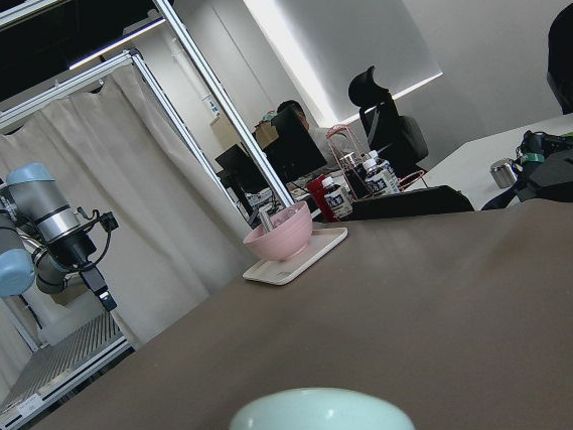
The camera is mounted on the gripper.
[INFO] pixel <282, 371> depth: 675 mm
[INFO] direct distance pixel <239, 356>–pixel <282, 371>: 158 mm
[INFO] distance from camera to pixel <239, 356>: 811 mm
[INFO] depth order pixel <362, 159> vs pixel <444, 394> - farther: pixel <362, 159>
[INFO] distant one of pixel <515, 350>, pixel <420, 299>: pixel <420, 299>
